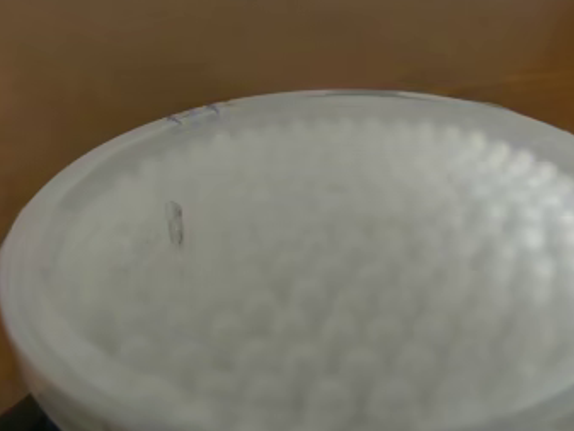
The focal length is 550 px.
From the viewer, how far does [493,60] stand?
274 millimetres

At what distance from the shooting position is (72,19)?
23.3 centimetres

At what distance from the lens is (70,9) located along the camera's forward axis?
23.6cm

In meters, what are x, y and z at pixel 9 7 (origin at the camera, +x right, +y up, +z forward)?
(-0.112, 0.084, 0.229)

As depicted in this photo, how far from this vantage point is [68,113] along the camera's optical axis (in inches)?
8.04

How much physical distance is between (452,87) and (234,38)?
10.4 cm

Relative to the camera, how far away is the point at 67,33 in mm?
227

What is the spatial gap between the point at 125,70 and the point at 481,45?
0.586ft

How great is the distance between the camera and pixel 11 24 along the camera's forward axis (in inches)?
8.84

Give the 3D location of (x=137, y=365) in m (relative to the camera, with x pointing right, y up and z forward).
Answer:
(-0.024, -0.024, 0.093)

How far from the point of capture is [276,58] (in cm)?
24.3

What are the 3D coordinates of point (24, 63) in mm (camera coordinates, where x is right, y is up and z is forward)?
(-98, 57, 214)

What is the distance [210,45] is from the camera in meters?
0.240

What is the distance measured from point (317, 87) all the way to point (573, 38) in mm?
172

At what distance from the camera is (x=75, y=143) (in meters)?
0.198
